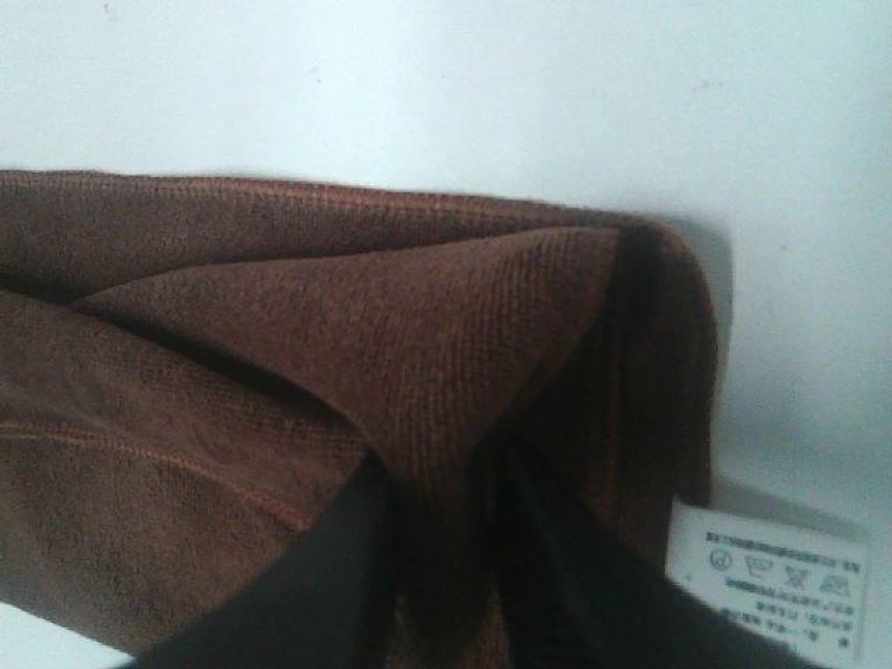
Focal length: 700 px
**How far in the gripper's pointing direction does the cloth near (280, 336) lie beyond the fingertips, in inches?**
0.8 in

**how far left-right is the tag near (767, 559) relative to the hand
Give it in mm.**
Right: 60 mm

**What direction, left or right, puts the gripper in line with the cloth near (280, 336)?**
Left

